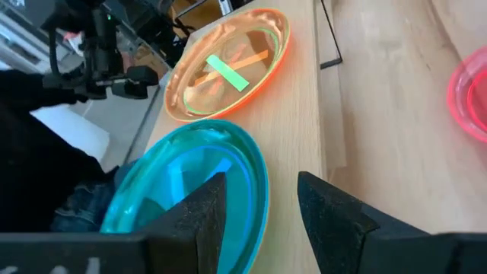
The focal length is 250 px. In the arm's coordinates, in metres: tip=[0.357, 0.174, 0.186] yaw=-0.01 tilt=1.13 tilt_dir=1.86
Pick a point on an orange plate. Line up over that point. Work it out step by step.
Orange plate: at (247, 41)
Where the gripper would land: (359, 267)
Error right in the image ≈ -0.030 m
Error up in the image ≈ 0.206 m
Image right, in the arm's axes = (cos(yaw), sin(yaw)) = (cos(-0.01), sin(-0.01)) = (1.000, -0.010)
Image up, in the arm's axes = (-sin(yaw), cos(yaw)) = (0.010, 1.000)
Move = error right × image right + error up × image up = -0.030 × (1.000, -0.010) + 0.206 × (0.010, 1.000) = (-0.028, 0.206) m
Goal = tip + move = (0.357, 0.174) + (-0.028, 0.206) = (0.329, 0.380) m
Distance to move = √((-0.028)² + 0.206²) = 0.208 m
Already lined up (within 0.02 m)? 0.208 ≥ 0.02, so no
